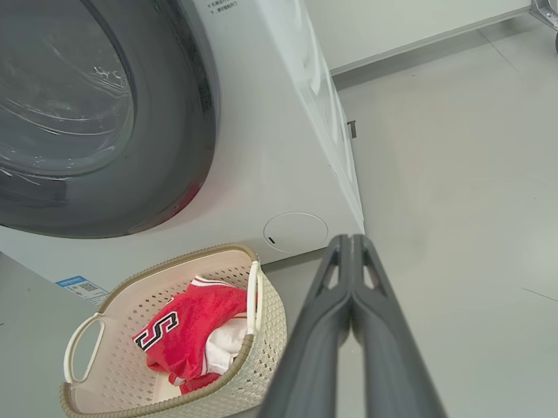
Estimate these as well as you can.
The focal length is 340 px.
The spot at (64,259) and the spot at (86,97): which of them is farther from the lens?
A. the spot at (86,97)
B. the spot at (64,259)
Answer: B
Estimate the distance from the camera to the spot at (461,103).
A. 135.4 cm
B. 74.9 cm
Answer: B
Tell me which of the spot at (515,96) and the spot at (127,22) sits nearer to the lens.
A. the spot at (515,96)
B. the spot at (127,22)
Answer: B
Quick one: depth of the spot at (536,153)?
A. 112.2 cm
B. 56.7 cm
Answer: B
Under 30 cm from the camera, the spot at (504,124)?
A. Yes
B. No
Answer: B
how far apart the spot at (461,103) and the spot at (86,97)
A. 39.1 cm
B. 73.3 cm
Answer: B
What is the distance between the spot at (515,96) and the spot at (504,124), measured point to point?
A. 10.1 cm
B. 5.3 cm
Answer: A
